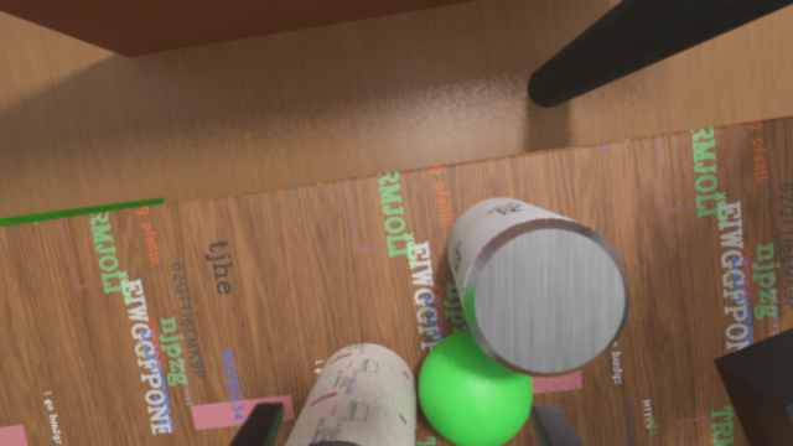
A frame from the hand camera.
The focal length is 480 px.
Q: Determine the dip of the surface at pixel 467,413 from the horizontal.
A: 12°
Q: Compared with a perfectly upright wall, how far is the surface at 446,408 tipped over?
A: 56°
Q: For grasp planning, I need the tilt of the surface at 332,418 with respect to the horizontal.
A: 90°
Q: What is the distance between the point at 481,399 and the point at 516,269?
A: 10.0 cm
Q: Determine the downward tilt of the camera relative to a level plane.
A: 82°
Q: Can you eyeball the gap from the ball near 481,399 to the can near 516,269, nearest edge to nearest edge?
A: 1.4 cm
